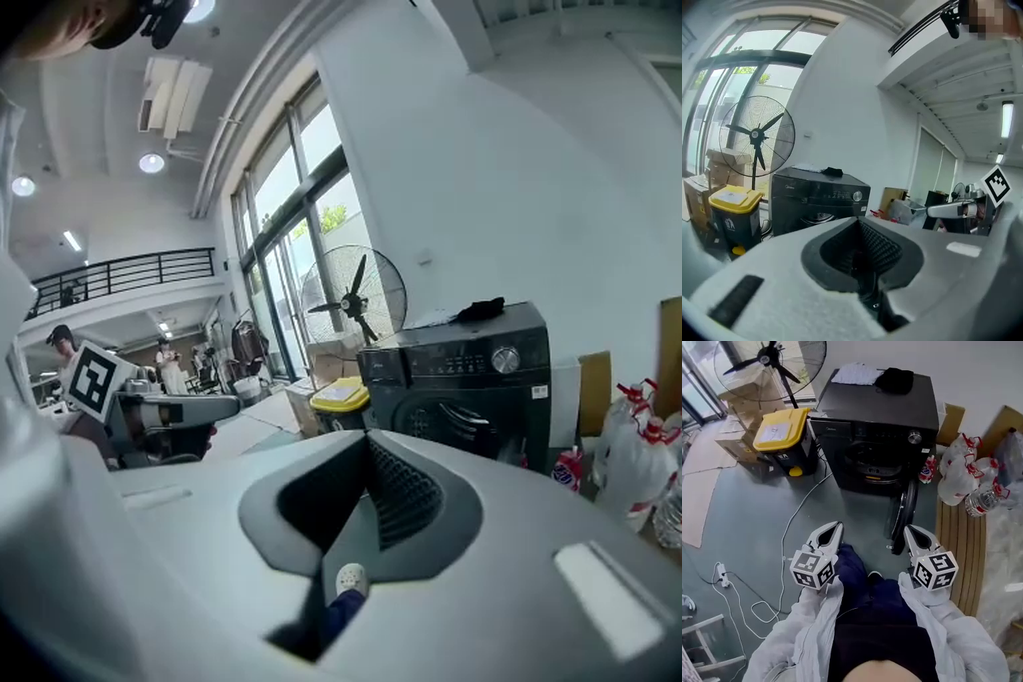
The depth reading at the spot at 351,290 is 1.37 meters.
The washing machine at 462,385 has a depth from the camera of 0.48 meters.
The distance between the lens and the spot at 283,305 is 3.31 meters.
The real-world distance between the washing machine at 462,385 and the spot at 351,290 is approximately 1.04 meters.
